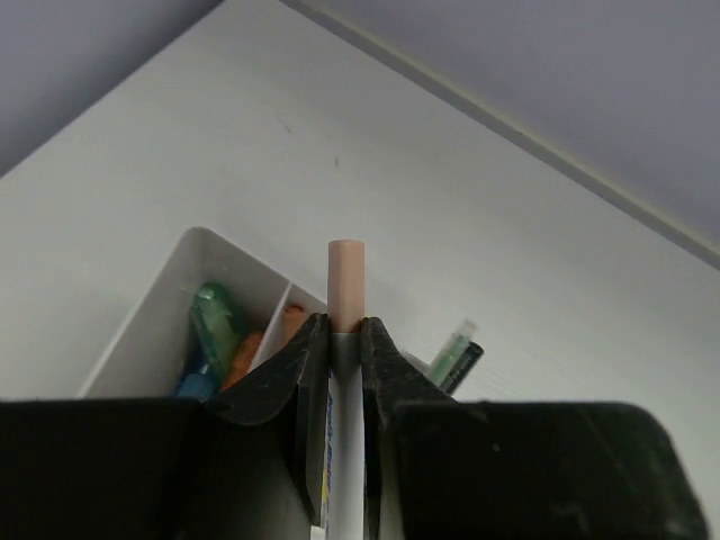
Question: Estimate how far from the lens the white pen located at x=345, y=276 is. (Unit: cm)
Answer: Estimated at 14.5 centimetres.

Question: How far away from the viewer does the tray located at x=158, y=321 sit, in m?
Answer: 0.184 metres, roughly.

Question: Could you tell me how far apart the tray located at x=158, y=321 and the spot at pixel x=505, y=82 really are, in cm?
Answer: Around 40.6 centimetres.

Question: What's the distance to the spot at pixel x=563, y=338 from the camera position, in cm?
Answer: It's about 35.9 centimetres away.

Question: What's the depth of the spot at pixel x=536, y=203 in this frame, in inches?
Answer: Approximately 16.2 inches.

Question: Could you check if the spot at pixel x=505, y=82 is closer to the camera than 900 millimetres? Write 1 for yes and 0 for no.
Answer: 1

